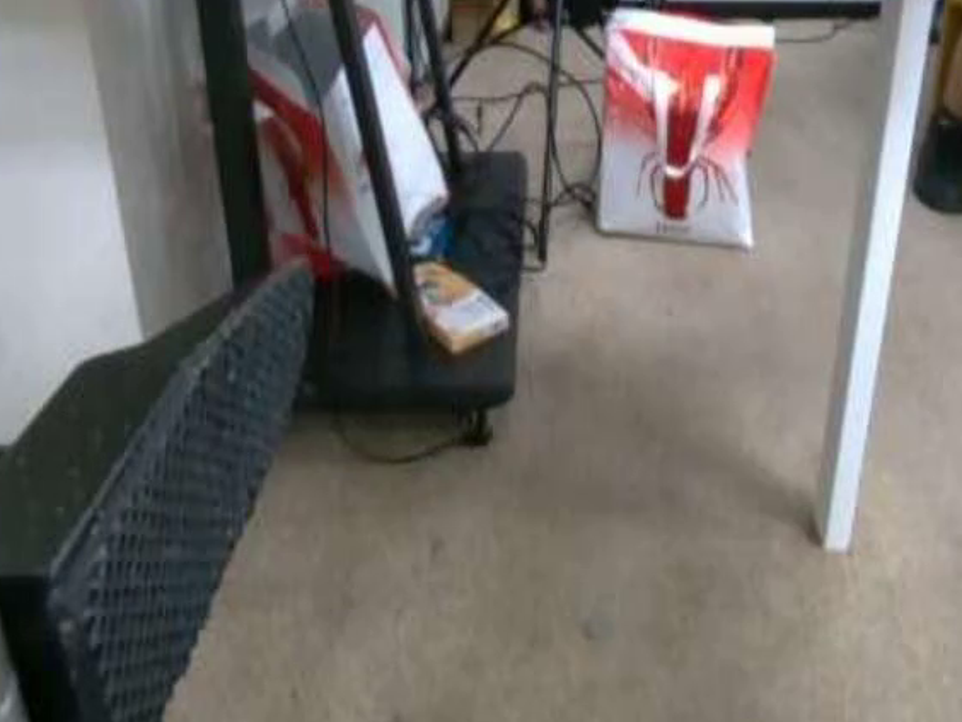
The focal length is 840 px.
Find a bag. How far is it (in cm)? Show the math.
Position in the image: (686, 82)
Edge pixels: (605, 119), (752, 135)
Size in pixels = √((752 − 605)² + (135 − 119)²) = 148 px
True size ≈ 26.2 cm
Distance = focal length × true size ÷ size in pixels = 840 × 26.2 ÷ 148 = 148.7 cm
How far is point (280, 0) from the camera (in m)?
1.278
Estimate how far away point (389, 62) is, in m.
1.134
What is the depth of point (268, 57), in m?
1.038
